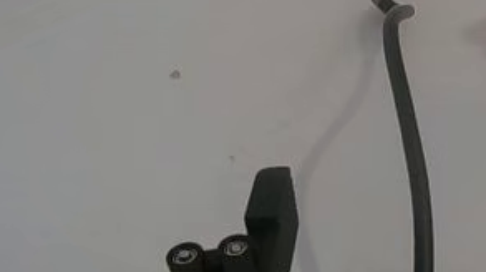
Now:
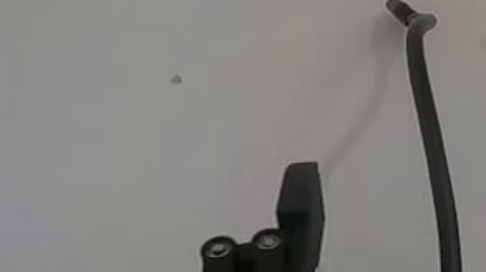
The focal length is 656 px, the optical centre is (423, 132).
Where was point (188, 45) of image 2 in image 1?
[183, 42]
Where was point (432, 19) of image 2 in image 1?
[409, 9]
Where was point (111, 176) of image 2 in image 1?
[114, 164]
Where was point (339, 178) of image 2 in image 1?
[327, 161]
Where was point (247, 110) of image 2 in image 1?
[240, 101]
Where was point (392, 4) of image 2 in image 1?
out of view
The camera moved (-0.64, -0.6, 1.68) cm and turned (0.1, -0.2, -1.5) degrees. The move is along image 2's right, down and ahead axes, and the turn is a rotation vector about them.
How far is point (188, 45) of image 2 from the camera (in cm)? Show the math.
Match in image 1: (183, 42)
Lens distortion: small
Without the rotation = (183, 42) rotated by (-0.1, 0.2, 1.5) degrees = (188, 37)
Disparity in y = 37 - 45 = -8 px, too small to triangulate
Depth ≈ 28.4 cm
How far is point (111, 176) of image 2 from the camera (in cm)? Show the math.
Match in image 1: (114, 164)
Lens distortion: small
Without the rotation = (114, 164) rotated by (-0.1, 0.2, 1.5) degrees = (116, 157)
Disparity in y = 157 - 176 = -19 px
Pixels from centre = 157 - 132 = 25 px
Depth = (focal length * move down - pixels from centre * move ahead) / disparity = (656 * (-0.6) - 25 * 1.68) / (-19) = (-393.6 - 42) / (-19) = -435.6 / (-19) = 22.9 cm
